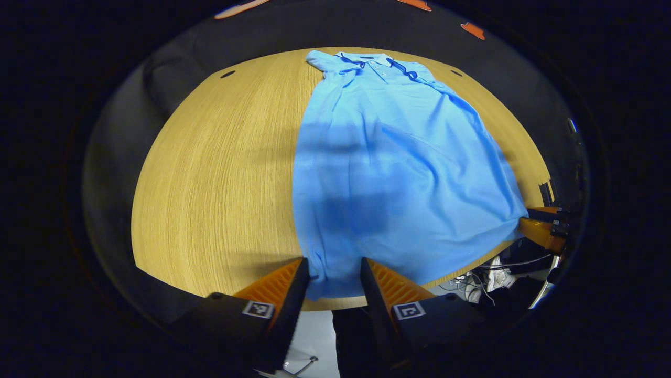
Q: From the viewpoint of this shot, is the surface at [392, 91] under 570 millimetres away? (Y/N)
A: Y
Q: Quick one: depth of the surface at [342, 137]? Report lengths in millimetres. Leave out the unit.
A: 193
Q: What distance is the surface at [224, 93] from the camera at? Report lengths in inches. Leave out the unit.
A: 10.3
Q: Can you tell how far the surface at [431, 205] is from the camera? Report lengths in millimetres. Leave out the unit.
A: 158
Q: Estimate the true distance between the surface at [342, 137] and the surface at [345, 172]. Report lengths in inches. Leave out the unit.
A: 2.2
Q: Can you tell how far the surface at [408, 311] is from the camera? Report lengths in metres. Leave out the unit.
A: 0.060
